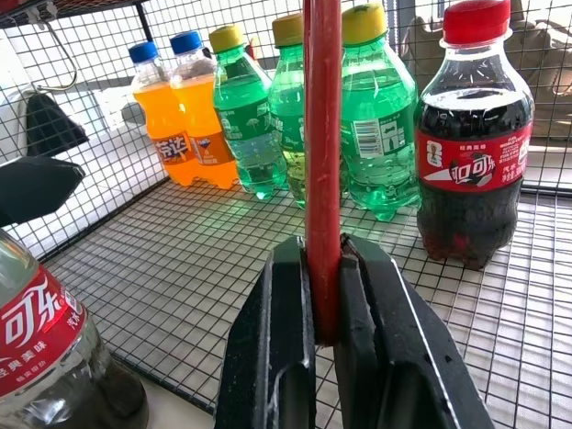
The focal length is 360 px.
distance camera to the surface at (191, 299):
0.272 m
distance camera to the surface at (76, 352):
0.164 m
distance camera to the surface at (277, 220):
0.338 m
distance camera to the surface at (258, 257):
0.296 m
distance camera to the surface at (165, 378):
0.220 m
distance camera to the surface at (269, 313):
0.065 m
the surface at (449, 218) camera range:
0.225 m
